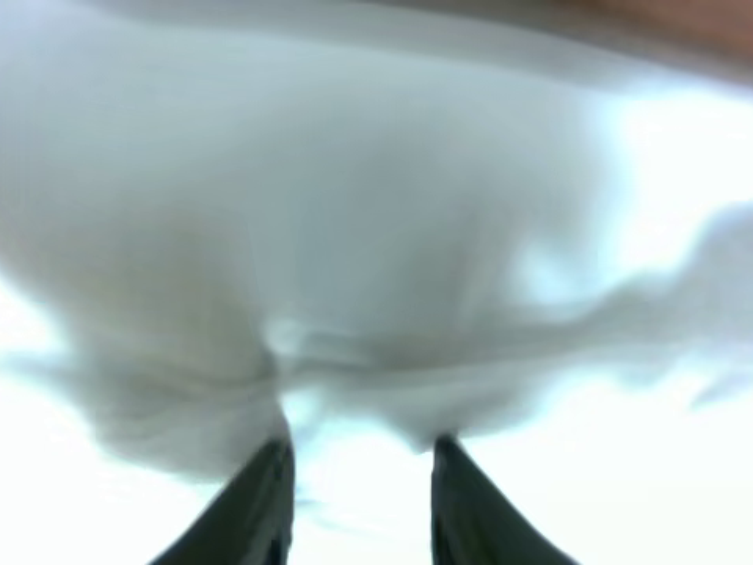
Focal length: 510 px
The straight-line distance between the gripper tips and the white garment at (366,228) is 44 mm.
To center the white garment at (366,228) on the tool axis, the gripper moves 4 mm right and 40 mm up.
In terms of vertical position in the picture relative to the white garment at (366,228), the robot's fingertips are further down.
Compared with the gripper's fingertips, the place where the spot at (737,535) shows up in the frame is lower.
